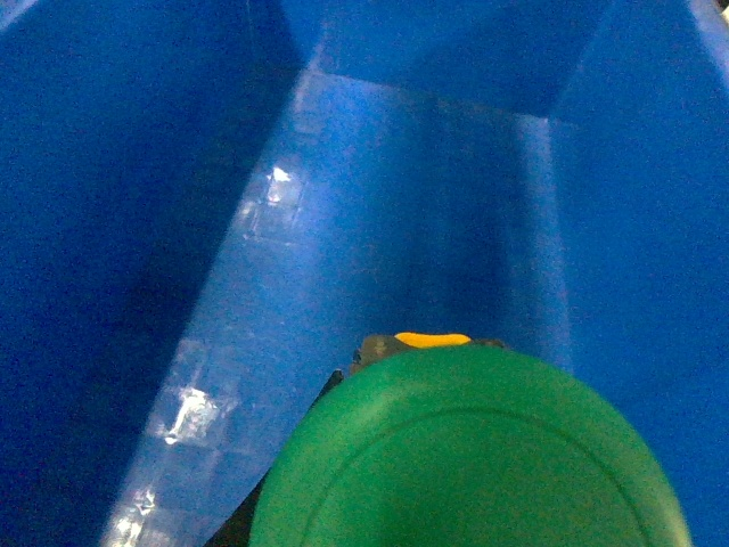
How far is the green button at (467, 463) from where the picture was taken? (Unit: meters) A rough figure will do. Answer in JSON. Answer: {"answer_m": 0.07}
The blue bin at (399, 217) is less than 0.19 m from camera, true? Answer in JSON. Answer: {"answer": false}
